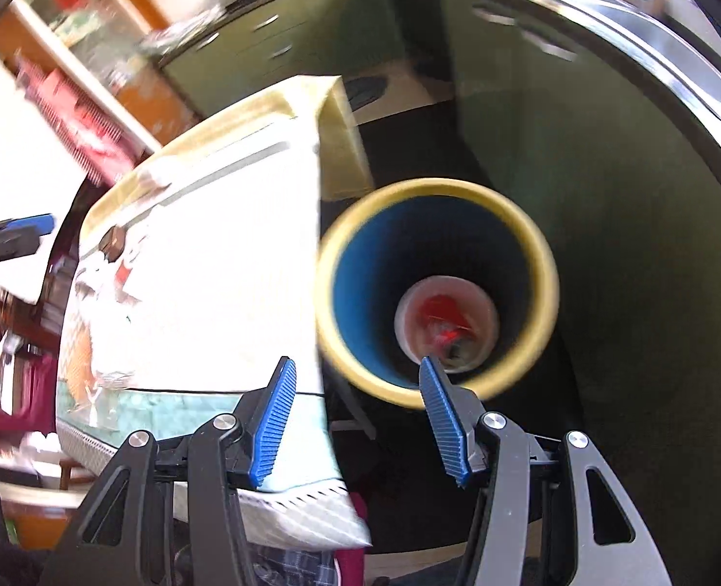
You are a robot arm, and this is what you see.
Q1. Please determine how far apart pixel [166, 274] and pixel [248, 385] are.
Options: 19.8 centimeters | 10.7 centimeters | 5.8 centimeters
A1. 19.8 centimeters

Q2. Depth reading at pixel [189, 229]?
Options: 33.3 centimeters | 52.9 centimeters
A2. 33.3 centimeters

Q3. Quick one: pixel [166, 274] or pixel [248, 385], which is farther out from the camera?
Options: pixel [166, 274] | pixel [248, 385]
A3. pixel [166, 274]

Q4. I need to know if pixel [468, 160] is closer than 75 centimeters to the camera.
Options: No | Yes
A4. No

Q5. From where this photo was taken, how far away is pixel [225, 480]?
Options: 8.4 centimeters | 2.1 centimeters | 3.4 centimeters | 5.3 centimeters
A5. 5.3 centimeters

Q6. Which sits closer to the camera, pixel [175, 160] or pixel [114, 425], in this frame?
Options: pixel [114, 425] | pixel [175, 160]
A6. pixel [114, 425]

